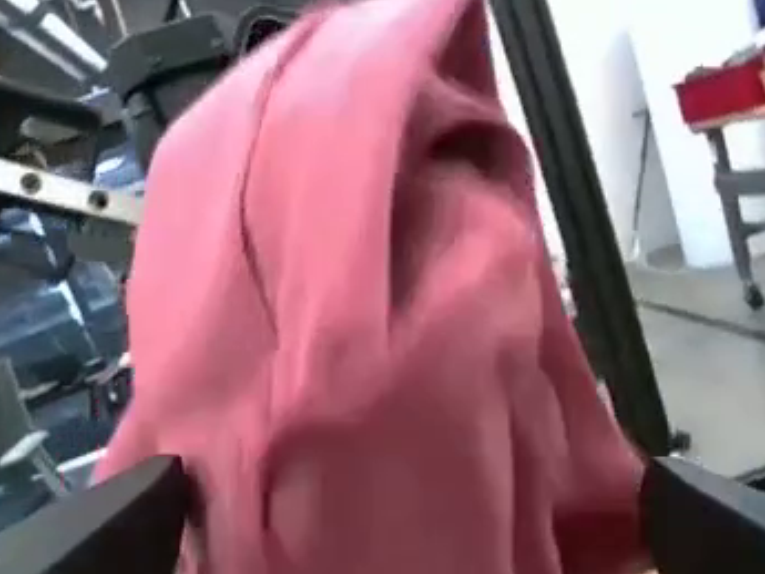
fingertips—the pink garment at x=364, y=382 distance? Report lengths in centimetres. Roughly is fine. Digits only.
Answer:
3
